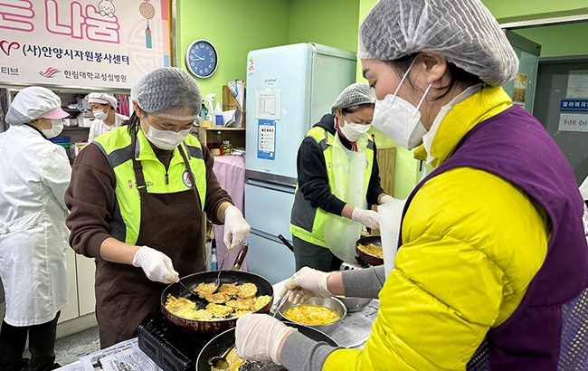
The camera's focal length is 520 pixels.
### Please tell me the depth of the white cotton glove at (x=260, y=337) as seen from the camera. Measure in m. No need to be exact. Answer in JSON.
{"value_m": 1.1}

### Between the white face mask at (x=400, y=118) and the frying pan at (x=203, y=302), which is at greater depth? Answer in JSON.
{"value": "frying pan"}

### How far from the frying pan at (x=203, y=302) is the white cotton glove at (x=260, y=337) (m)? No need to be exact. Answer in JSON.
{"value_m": 0.4}

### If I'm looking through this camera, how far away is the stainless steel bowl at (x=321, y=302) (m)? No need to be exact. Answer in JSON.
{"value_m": 1.5}

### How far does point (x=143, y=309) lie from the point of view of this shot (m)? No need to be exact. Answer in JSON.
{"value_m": 1.5}

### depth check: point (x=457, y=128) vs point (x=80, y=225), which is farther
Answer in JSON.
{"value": "point (x=80, y=225)"}

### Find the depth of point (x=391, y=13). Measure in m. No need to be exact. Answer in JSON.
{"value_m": 0.9}

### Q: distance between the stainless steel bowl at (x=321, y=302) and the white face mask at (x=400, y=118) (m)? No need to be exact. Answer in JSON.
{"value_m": 0.7}

